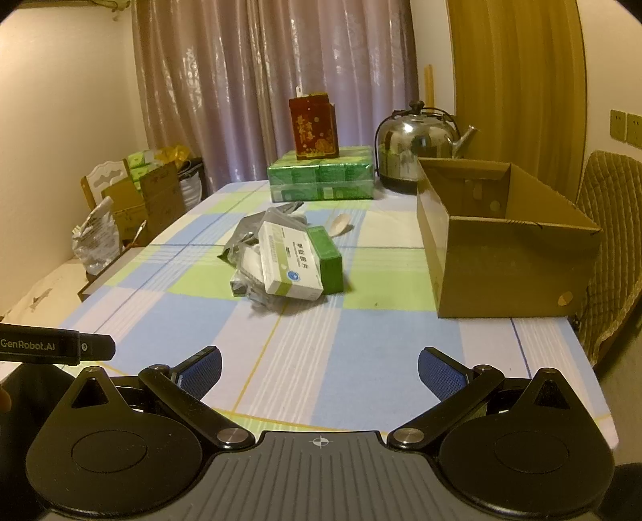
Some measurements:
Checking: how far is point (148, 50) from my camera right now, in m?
1.359
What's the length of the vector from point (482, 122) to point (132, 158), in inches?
65.0
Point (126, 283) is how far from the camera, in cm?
48.5
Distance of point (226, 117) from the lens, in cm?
154.6
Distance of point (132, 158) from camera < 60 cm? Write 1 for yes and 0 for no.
0
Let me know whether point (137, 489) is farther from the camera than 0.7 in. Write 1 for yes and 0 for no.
1
